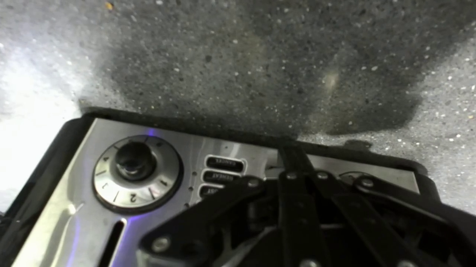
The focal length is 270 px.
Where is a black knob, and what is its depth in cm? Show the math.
Position in the image: (134, 158)
Endpoints: (126, 144), (143, 178)
Size in the image = sqrt((143 - 126)^2 + (178 - 144)^2) = 38 px
Actual size: about 2.1 cm
Distance = focal length * actual size / size in the image = 270 * 2.1 / 38 = 14.9 cm
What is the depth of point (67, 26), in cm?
14.1
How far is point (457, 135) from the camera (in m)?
0.181
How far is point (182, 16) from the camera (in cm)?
13.1
